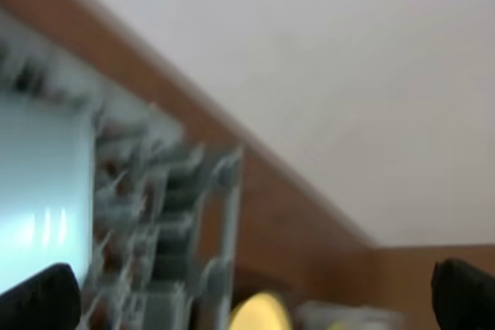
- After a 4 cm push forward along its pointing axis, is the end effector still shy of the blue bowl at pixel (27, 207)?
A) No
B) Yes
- B
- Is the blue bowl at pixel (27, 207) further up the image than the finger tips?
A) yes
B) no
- A
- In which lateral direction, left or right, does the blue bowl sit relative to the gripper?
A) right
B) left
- B
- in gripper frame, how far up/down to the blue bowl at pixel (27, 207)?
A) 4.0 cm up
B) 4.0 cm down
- B
